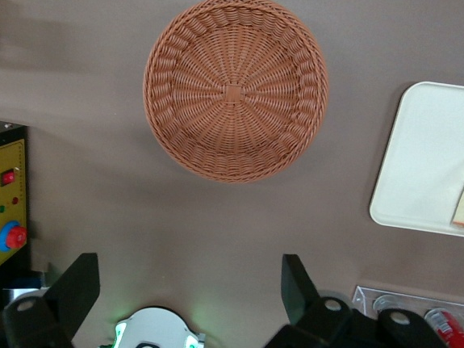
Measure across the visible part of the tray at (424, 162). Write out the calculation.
Physical size ≈ 27.1 cm
Edges: (419, 230), (437, 83)
Apparent size = sqrt((437 - 419)^2 + (230 - 83)^2) = 148 px
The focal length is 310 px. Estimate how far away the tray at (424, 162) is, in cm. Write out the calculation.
Distance = focal length * physical size / apparent size = 310 * 27.1 / 148 = 56.8 cm
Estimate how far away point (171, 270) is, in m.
0.664
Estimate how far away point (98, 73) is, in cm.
55.7
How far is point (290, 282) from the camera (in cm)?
12.9
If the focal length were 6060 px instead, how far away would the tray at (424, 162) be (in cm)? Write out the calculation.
Distance = focal length * physical size / apparent size = 6060 * 27.1 / 148 = 1109.6 cm
